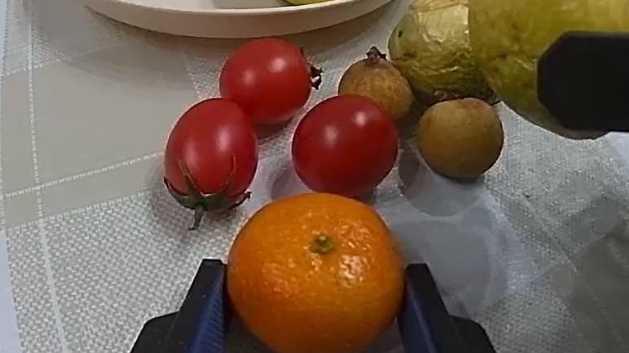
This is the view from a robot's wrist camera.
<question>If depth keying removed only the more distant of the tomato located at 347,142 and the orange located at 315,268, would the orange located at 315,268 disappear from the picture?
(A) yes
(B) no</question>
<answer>(B) no</answer>
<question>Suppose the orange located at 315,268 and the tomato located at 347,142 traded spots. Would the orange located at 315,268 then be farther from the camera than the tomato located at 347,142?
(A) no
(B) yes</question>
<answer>(B) yes</answer>
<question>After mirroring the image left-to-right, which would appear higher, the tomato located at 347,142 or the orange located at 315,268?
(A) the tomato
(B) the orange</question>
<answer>(A) the tomato</answer>
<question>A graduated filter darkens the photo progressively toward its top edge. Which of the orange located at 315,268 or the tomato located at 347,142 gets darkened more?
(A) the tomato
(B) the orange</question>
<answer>(A) the tomato</answer>
